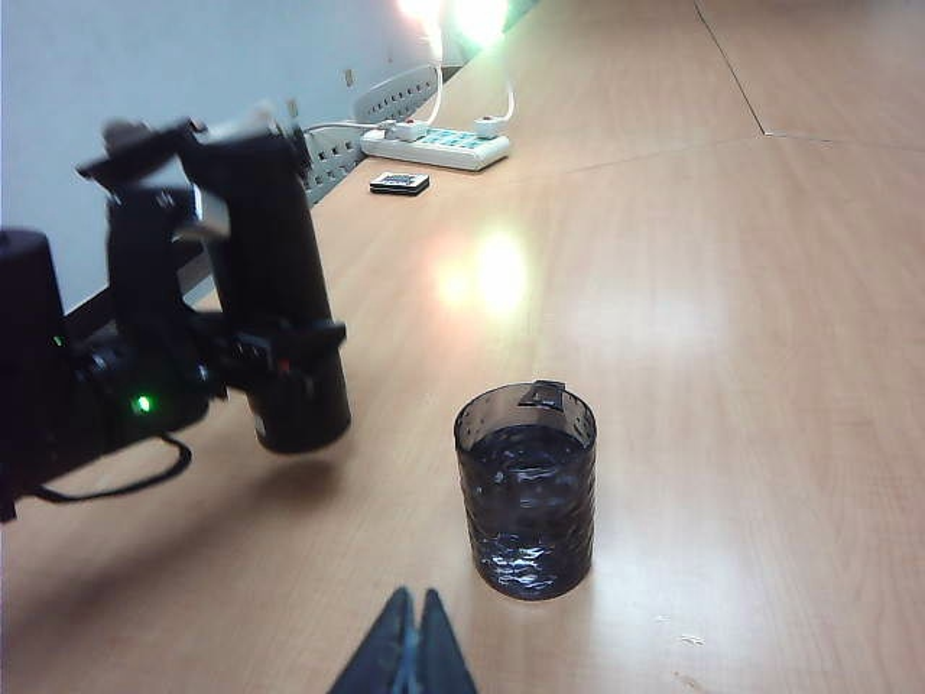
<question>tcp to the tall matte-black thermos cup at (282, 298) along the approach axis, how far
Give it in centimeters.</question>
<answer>29.1 centimeters</answer>
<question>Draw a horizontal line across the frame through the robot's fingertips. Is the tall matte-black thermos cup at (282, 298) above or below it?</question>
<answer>above</answer>
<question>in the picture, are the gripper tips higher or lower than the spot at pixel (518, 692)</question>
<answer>higher</answer>
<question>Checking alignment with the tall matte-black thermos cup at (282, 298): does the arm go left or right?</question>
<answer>left</answer>
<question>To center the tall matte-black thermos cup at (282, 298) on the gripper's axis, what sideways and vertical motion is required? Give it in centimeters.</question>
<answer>11.2 centimeters to the left; 10.3 centimeters down</answer>
